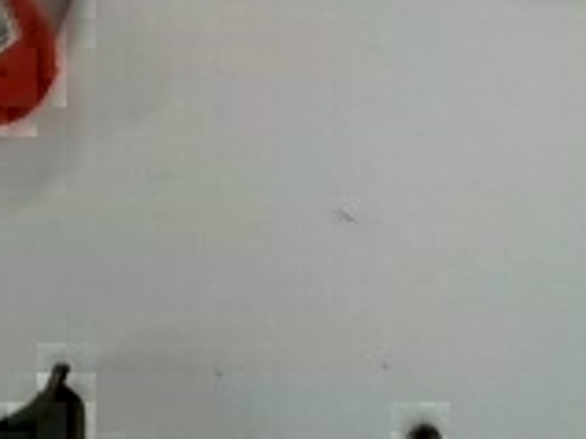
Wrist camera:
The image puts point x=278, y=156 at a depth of 55 cm.
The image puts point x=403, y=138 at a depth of 56 cm.
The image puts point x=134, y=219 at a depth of 53 cm.
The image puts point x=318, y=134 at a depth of 55 cm.
